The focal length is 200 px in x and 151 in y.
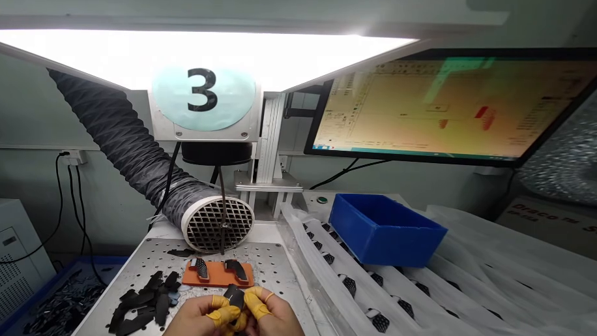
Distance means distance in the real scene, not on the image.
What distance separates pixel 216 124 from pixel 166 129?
0.149 ft

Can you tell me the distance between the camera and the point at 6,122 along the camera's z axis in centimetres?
55.1

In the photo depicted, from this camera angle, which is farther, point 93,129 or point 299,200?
point 299,200

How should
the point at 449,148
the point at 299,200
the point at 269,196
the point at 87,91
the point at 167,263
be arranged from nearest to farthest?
the point at 167,263, the point at 87,91, the point at 449,148, the point at 269,196, the point at 299,200

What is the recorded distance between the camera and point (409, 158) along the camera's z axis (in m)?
0.607

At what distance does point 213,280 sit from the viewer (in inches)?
11.95

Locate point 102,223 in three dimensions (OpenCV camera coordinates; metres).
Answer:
(-1.115, 0.422, 0.867)

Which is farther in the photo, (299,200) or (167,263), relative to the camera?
(299,200)

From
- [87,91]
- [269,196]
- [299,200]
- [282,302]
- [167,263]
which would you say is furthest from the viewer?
[299,200]

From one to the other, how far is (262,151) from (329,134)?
0.501ft

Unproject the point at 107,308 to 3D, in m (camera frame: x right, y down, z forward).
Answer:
(-0.264, 0.273, 0.200)

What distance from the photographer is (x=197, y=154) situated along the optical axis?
8.39 inches

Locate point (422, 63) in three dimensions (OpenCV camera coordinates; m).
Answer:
(0.201, -0.243, 0.499)

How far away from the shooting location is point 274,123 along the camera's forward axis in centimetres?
50.8

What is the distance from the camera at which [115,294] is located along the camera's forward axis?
8.84 inches

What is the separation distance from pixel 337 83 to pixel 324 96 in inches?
1.40

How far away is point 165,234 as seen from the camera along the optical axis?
0.416 metres

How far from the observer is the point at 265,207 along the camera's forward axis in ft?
2.247

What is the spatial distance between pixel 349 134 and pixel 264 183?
244 millimetres

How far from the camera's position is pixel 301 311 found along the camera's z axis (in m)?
0.309

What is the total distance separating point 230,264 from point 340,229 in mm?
256

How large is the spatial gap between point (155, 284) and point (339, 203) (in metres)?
0.413
